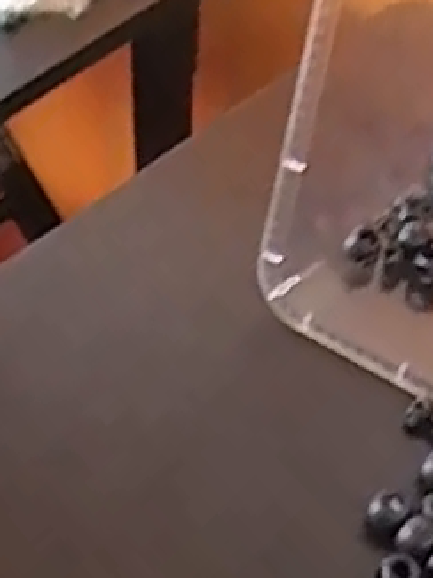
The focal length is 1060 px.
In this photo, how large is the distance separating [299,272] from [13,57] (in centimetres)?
24.2

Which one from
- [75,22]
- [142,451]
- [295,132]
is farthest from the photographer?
[75,22]

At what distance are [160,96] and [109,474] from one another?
331mm

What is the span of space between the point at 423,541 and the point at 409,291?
0.445ft

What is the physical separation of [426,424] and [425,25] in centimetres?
19.5

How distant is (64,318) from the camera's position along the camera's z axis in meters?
0.439

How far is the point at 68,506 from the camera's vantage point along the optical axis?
427 millimetres

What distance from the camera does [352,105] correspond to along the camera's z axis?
0.515 metres

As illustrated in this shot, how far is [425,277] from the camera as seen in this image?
0.455 metres

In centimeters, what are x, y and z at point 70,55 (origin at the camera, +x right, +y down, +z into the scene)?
(-8.2, -13.0, 59.1)

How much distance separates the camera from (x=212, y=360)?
1.489ft

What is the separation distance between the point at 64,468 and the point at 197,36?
35.2cm

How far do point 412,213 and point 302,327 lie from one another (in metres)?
0.085

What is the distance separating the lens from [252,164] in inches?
18.82

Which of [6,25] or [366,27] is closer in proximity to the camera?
[366,27]

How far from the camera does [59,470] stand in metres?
0.429

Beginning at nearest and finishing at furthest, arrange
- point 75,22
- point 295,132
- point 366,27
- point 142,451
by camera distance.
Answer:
1. point 295,132
2. point 142,451
3. point 366,27
4. point 75,22

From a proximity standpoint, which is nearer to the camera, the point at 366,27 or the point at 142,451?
the point at 142,451

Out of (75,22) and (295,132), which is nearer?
(295,132)

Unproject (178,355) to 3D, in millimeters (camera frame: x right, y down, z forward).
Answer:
(-16, 29, 450)

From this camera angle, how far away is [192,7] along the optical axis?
67.0 cm

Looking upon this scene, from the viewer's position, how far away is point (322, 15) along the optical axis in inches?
14.87

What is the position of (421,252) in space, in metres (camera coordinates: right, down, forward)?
(0.086, -0.015, 0.457)
